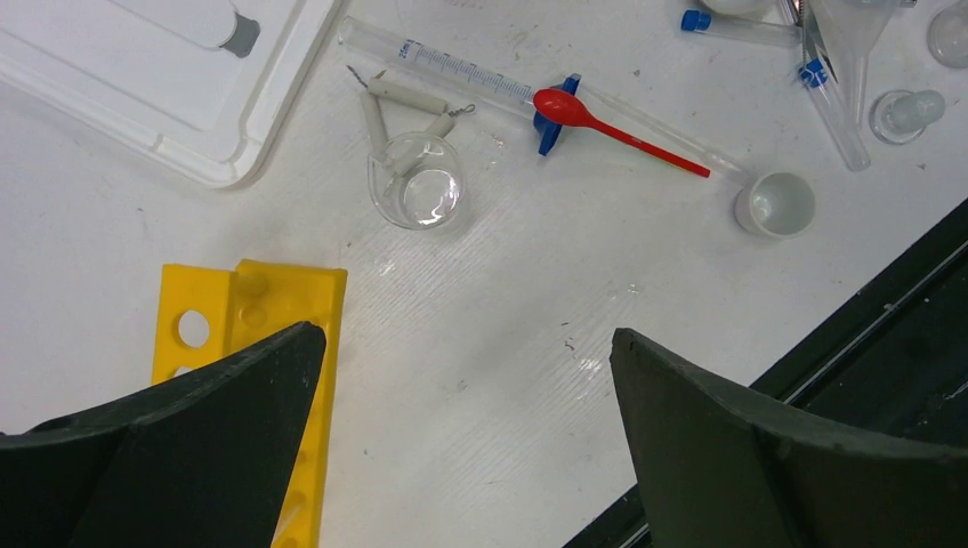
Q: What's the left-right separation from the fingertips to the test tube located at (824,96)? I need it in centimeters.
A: 24.5 right
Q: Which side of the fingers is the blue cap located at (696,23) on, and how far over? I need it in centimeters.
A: 15.1 right
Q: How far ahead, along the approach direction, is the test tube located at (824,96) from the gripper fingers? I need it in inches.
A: 9.4
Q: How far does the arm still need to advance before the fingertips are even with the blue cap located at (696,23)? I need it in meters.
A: 0.273
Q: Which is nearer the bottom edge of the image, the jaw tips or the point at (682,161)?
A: the jaw tips
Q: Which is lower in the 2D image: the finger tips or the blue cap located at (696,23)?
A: the finger tips
